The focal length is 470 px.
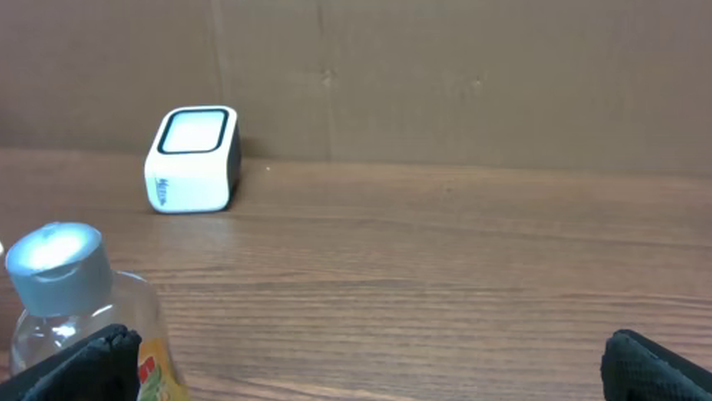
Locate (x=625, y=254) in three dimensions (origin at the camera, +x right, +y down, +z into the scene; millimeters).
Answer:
(254, 51, 425)

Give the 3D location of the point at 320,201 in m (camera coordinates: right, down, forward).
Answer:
(-0.041, 0.000, 0.548)

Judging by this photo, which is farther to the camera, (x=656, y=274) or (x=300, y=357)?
(x=656, y=274)

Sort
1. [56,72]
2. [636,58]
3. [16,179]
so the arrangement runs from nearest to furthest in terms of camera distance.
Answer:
[636,58]
[16,179]
[56,72]

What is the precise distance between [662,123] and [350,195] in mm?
391

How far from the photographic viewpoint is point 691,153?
55.0cm

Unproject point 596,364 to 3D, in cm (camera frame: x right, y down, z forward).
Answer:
(16.7, 11.4, 31.7)

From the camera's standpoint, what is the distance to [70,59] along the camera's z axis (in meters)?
0.67

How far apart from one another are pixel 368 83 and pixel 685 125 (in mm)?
392

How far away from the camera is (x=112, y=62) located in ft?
2.17

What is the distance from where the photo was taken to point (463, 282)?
401mm

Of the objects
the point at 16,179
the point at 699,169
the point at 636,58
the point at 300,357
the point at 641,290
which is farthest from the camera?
the point at 16,179

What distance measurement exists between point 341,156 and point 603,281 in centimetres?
37.1

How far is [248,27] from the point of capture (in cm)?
59.4

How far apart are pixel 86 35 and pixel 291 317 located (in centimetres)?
53.1

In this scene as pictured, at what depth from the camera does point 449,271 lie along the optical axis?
416mm

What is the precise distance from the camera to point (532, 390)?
0.30m

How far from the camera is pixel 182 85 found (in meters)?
0.65

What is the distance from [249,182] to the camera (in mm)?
601

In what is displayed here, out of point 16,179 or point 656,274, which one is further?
point 16,179

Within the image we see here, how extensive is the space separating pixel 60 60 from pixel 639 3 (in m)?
0.76

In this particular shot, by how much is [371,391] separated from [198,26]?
0.51 metres

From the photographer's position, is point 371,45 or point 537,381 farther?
point 371,45
